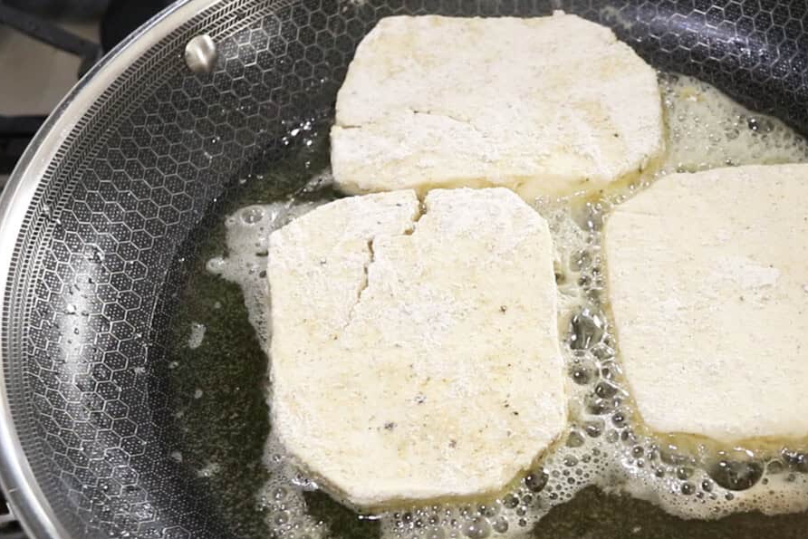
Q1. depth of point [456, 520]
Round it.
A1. 39 cm

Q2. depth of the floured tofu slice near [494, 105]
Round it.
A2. 44 cm

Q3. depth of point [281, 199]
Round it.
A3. 44 cm

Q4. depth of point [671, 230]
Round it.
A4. 42 cm

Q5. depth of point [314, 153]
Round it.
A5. 45 cm

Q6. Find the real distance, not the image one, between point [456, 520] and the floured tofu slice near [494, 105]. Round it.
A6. 13 cm

